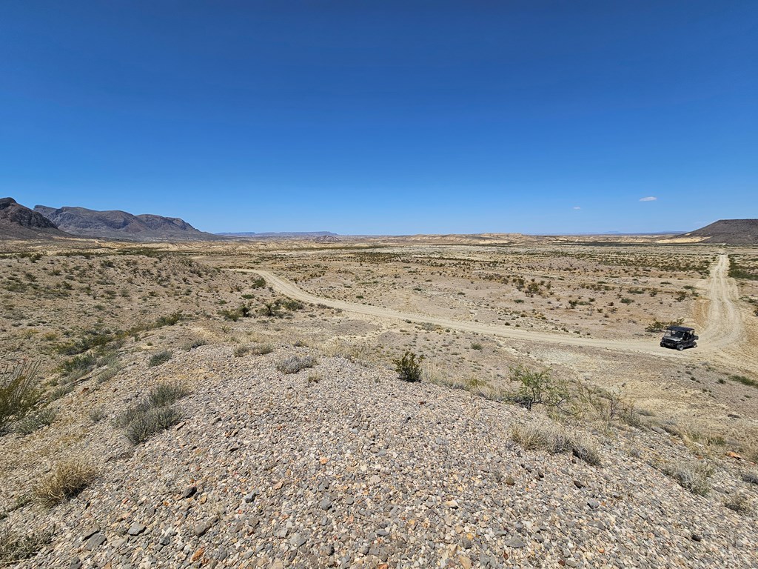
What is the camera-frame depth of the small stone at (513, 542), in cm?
467.6
